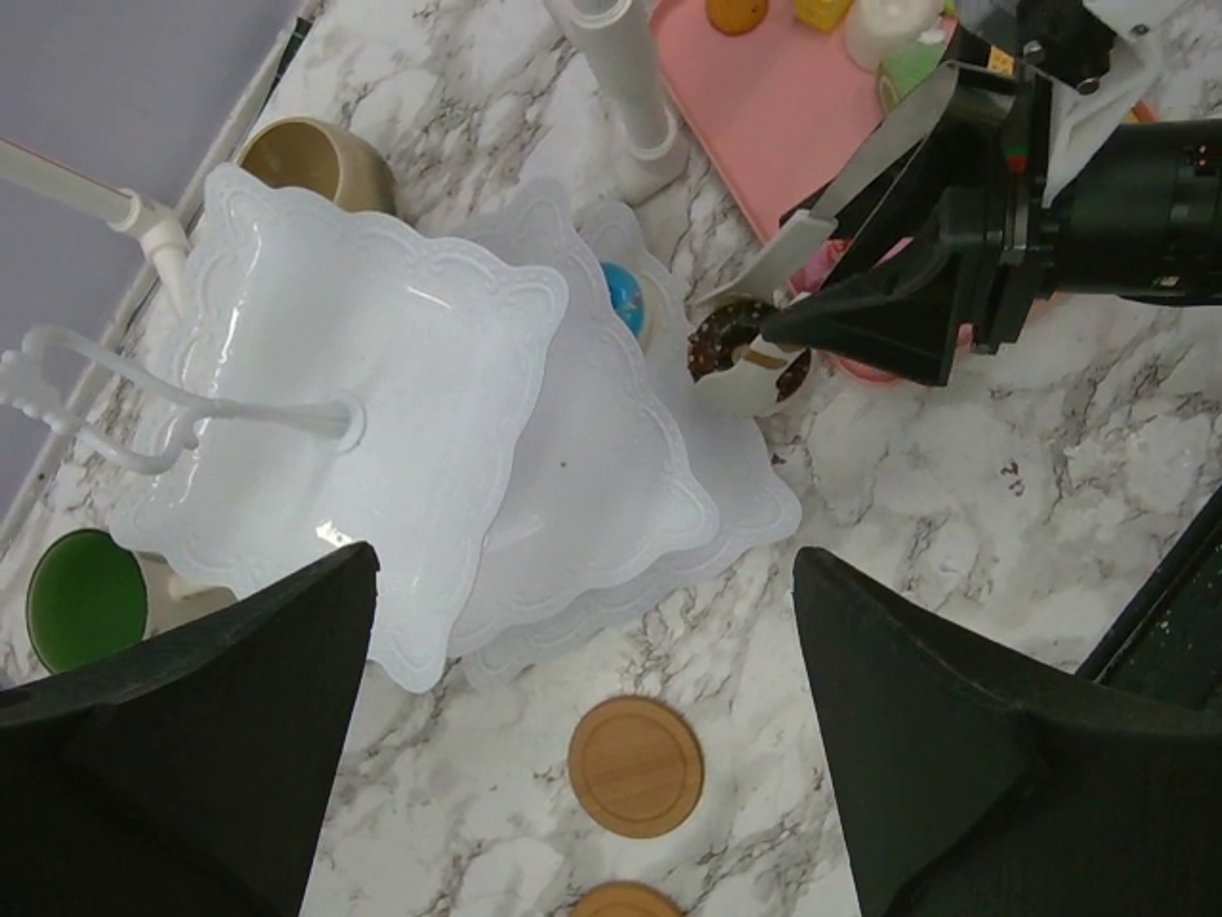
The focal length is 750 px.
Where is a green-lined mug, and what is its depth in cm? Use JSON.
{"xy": [77, 591], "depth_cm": 50.4}
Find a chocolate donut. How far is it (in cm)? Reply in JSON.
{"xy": [732, 346], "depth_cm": 39.0}
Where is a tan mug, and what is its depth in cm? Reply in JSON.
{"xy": [317, 165], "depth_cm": 51.2}
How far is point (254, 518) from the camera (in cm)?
27.7
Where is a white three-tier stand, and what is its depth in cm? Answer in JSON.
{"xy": [363, 346], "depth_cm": 26.7}
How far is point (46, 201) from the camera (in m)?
0.535
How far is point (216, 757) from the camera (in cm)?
9.0
